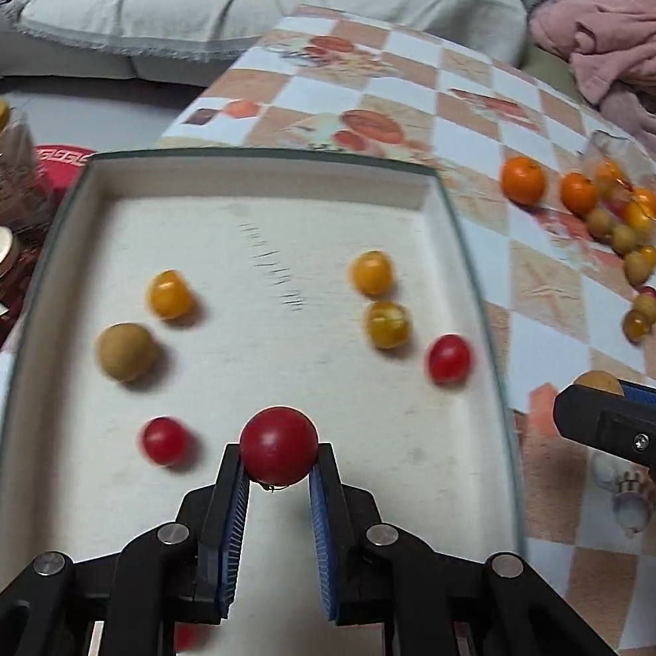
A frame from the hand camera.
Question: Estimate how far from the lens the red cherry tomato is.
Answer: roughly 10.4cm

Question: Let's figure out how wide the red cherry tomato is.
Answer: roughly 2.1cm

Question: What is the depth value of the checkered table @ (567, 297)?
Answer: roughly 22.5cm

